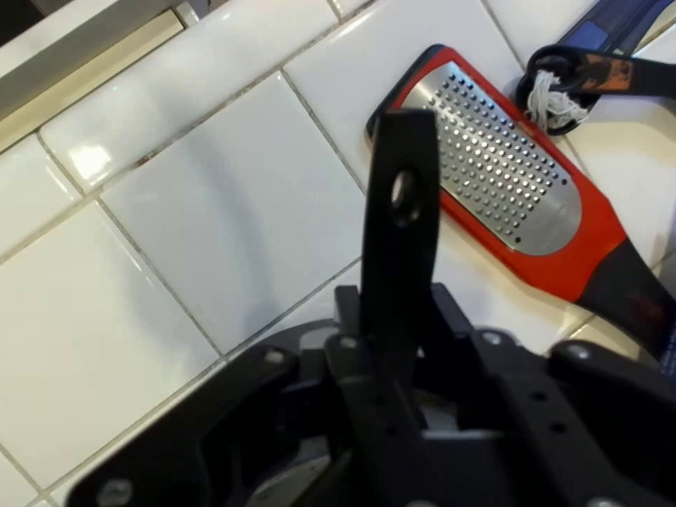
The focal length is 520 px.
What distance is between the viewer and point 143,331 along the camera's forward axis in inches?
9.99

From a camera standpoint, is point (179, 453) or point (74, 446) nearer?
point (179, 453)

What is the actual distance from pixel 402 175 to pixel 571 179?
0.19 m

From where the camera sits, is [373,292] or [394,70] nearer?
[373,292]

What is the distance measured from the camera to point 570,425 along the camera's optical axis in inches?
3.66

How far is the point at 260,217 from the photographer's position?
263 mm

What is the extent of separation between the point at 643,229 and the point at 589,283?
0.173 feet

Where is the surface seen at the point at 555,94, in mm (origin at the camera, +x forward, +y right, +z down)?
(273, 110, -81)

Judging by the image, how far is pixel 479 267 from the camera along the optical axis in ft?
0.97

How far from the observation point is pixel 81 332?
0.25 meters

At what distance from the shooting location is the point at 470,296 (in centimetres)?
29.5

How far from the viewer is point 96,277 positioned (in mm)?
246

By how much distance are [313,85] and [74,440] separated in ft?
0.71

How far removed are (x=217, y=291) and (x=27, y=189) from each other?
10.2cm

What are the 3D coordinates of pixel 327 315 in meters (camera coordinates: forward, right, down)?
(0.276, -0.006, 0.033)

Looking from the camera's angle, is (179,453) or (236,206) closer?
(179,453)

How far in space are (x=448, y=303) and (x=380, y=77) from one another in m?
0.16

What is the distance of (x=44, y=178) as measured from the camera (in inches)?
9.26

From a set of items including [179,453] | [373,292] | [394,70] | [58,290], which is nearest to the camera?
[179,453]

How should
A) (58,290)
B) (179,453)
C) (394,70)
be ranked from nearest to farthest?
(179,453) → (58,290) → (394,70)

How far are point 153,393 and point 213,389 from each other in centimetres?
17.2

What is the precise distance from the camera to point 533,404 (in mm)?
98

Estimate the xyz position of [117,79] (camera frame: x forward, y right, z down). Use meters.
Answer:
(0.240, -0.105, -0.083)
